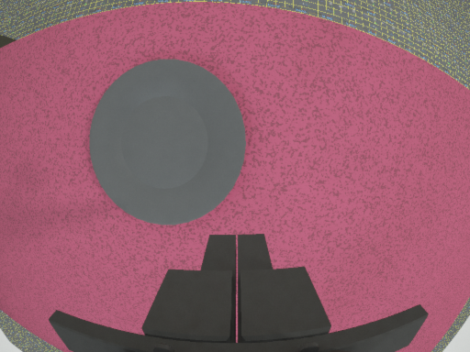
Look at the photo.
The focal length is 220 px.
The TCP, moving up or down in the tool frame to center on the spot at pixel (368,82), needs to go one hundred twenty-six millimetres up.
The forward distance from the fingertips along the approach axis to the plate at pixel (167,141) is one hundred thirty-one millimetres.
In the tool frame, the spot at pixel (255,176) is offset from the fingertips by twenty-one millimetres to the right, seven millimetres up and one hundred thirty-five millimetres forward.
